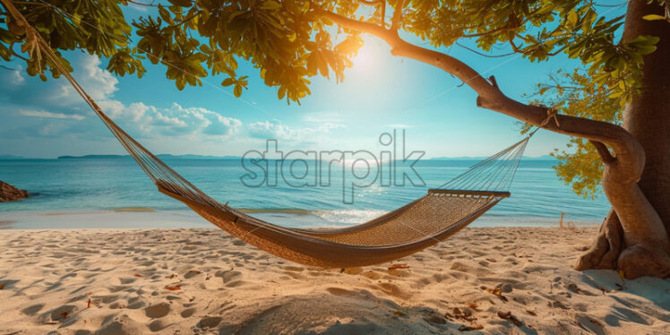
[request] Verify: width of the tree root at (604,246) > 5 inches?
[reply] Yes
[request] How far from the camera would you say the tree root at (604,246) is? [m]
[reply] 2.708 meters
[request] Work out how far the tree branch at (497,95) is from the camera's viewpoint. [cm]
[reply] 225.9 centimeters
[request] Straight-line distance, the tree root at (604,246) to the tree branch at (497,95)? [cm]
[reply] 172.5 centimeters
